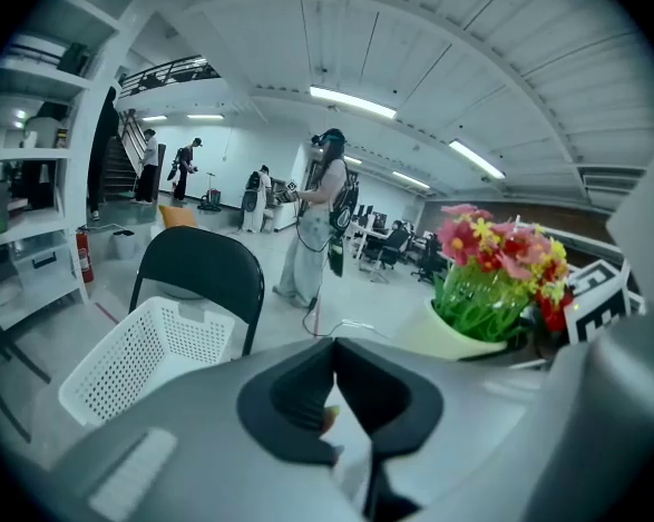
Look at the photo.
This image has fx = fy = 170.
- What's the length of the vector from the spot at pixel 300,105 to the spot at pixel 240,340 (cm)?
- 397.3 cm
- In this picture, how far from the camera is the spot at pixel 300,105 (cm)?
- 259.2 cm
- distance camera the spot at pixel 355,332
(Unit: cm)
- 143.1 cm
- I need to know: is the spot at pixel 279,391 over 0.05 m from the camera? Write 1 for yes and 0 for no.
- 1
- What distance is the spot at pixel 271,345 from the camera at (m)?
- 1.052 m
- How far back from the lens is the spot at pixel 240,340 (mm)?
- 1004 mm
